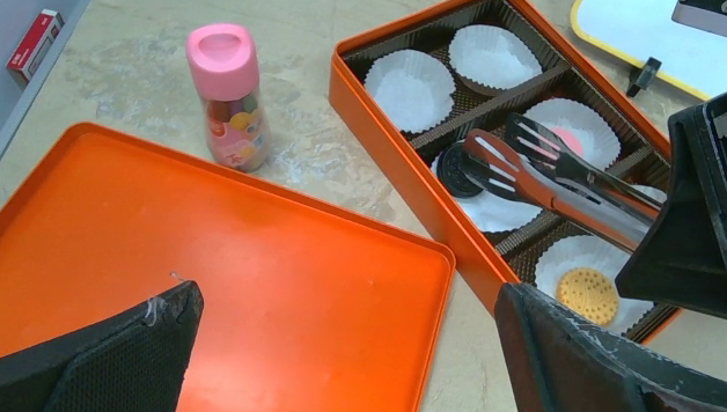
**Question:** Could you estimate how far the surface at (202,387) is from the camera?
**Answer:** Its depth is about 331 mm.

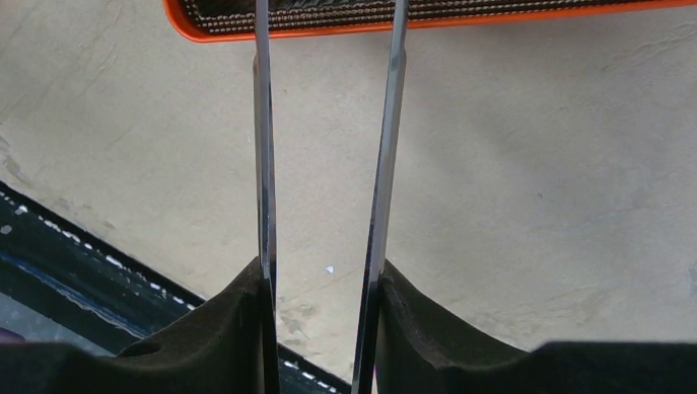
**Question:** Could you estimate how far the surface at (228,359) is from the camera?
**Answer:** Its depth is about 75 mm.

